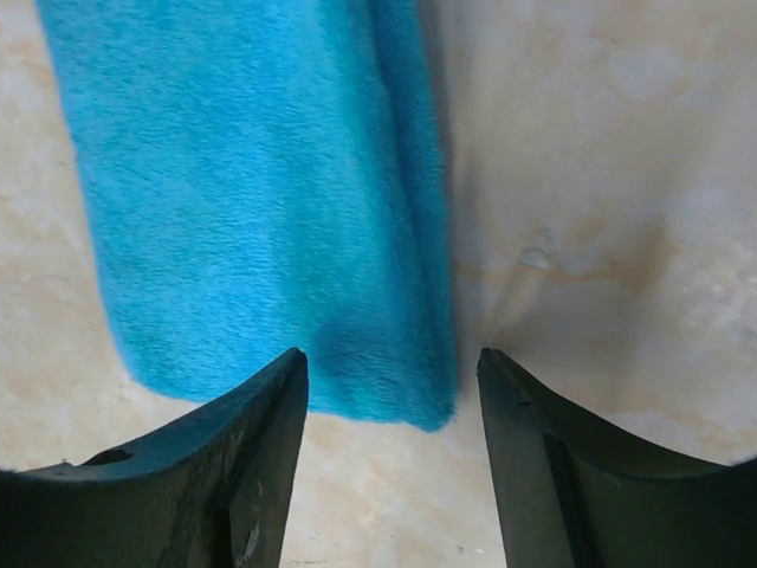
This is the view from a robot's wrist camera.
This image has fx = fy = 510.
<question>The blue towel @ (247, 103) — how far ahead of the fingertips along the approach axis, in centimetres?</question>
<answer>I'd say 4.9 cm.</answer>
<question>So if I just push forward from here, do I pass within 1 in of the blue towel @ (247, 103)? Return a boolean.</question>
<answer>False</answer>
